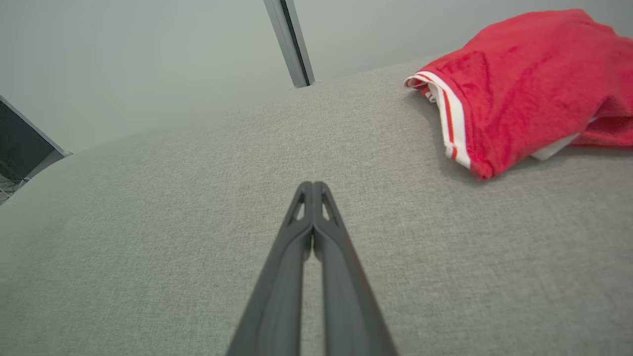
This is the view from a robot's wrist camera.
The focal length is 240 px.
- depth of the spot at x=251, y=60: 65 centimetres
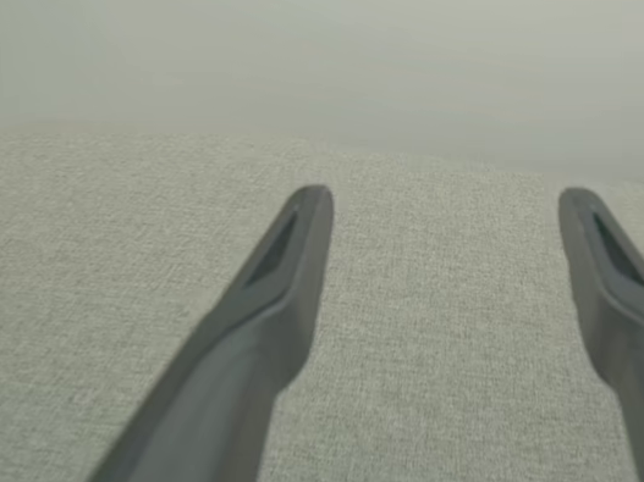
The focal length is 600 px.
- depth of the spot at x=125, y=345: 27 centimetres
